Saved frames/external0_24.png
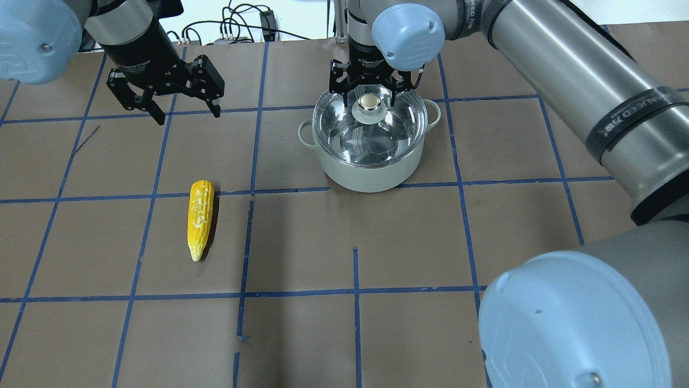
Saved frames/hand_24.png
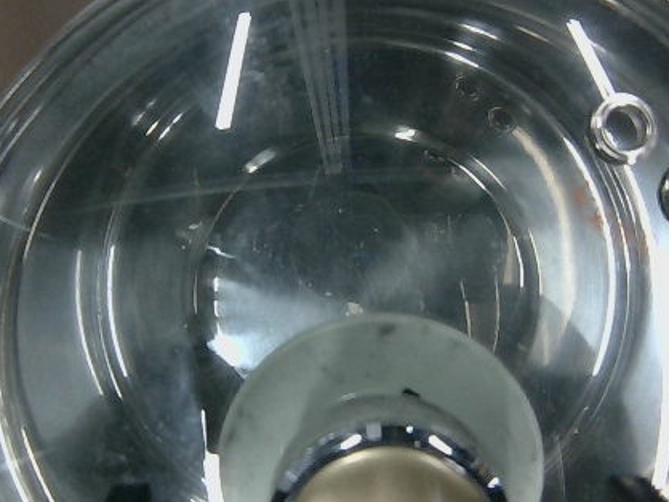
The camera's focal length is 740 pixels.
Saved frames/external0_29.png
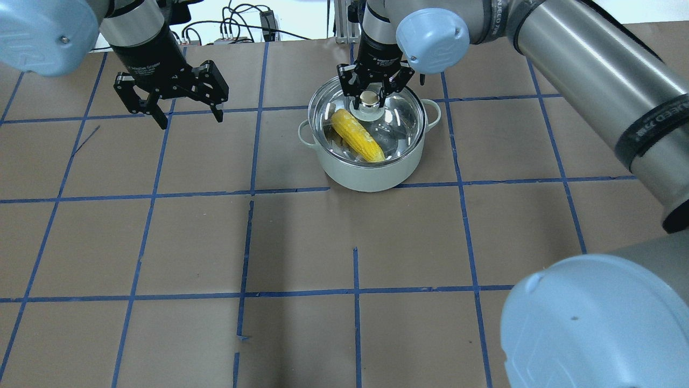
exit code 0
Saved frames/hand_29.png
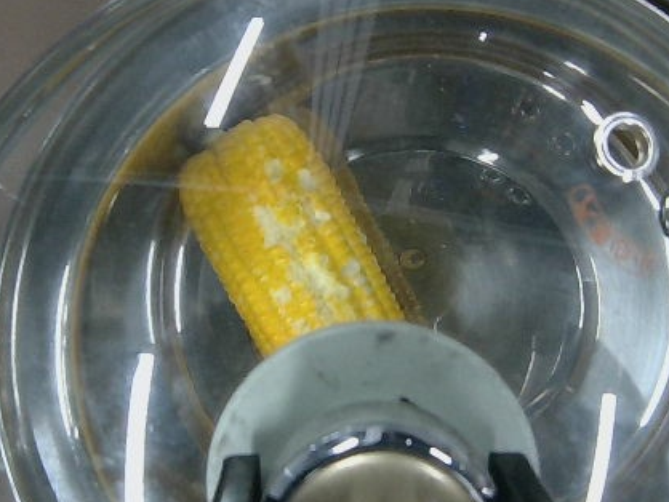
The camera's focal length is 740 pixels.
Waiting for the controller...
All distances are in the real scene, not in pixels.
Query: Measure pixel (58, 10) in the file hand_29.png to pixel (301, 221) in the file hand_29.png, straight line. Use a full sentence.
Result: Pixel (301, 221) in the file hand_29.png lies at a distance from pixel (58, 10) in the file hand_29.png of about 0.176 m.
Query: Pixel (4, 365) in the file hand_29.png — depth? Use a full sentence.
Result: The range from the camera to pixel (4, 365) in the file hand_29.png is 0.218 m.
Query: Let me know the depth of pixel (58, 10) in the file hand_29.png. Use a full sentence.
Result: The distance between the camera and pixel (58, 10) in the file hand_29.png comes out to 0.329 m.
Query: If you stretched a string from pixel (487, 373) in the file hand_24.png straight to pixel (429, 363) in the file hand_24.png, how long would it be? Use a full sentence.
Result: Measured point to point, pixel (487, 373) in the file hand_24.png and pixel (429, 363) in the file hand_24.png are 0.013 m apart.
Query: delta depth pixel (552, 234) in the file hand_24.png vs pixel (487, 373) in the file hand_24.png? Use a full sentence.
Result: The additional distance from the camera to pixel (552, 234) in the file hand_24.png, beyond pixel (487, 373) in the file hand_24.png, is 0.116 m.
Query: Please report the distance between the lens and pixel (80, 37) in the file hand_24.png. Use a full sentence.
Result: The distance between the lens and pixel (80, 37) in the file hand_24.png is 0.178 m.
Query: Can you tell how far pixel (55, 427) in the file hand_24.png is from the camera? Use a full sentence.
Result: Measured from the camera, pixel (55, 427) in the file hand_24.png is 0.221 m away.
